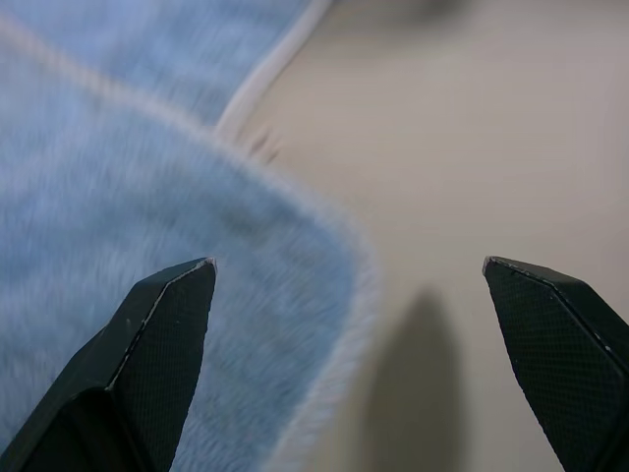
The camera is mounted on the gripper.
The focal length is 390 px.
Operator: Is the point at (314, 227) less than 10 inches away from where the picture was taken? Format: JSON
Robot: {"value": true}
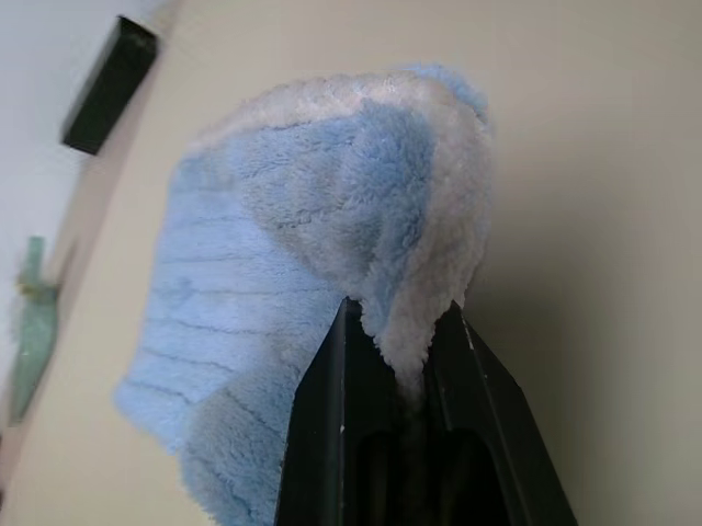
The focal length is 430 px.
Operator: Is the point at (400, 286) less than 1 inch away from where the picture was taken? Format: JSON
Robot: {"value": false}
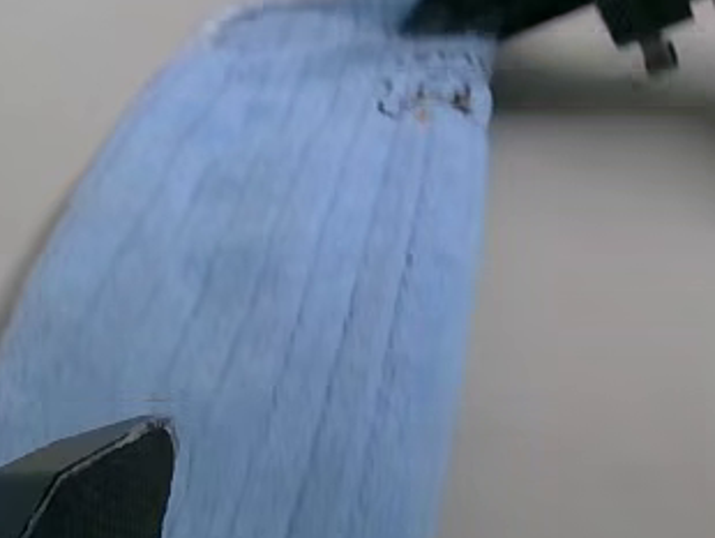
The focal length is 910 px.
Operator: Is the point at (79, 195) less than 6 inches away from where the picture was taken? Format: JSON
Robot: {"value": false}
